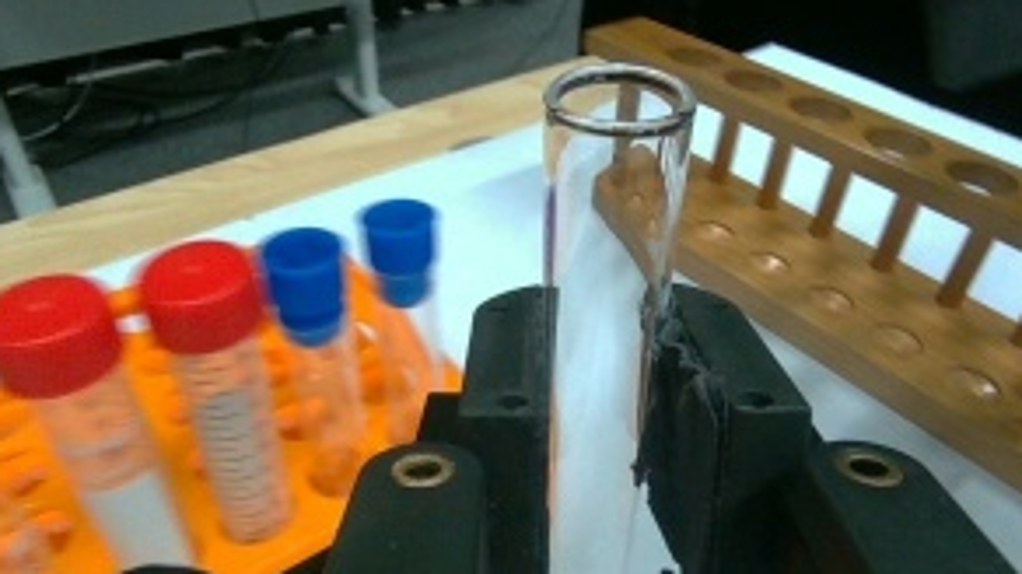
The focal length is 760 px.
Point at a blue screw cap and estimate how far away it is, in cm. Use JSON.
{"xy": [397, 218], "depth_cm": 15.9}
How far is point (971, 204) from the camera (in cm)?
22.9
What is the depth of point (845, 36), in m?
1.05
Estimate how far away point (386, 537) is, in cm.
6.1
